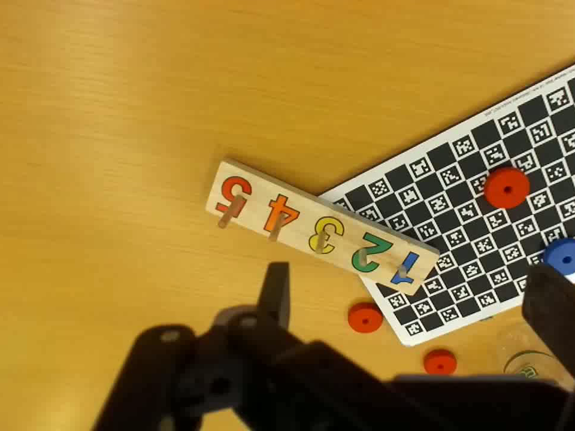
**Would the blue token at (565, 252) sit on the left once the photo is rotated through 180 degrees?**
Yes

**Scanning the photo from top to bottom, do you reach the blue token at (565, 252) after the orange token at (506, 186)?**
Yes

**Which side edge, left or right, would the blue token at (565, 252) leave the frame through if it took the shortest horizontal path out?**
Right

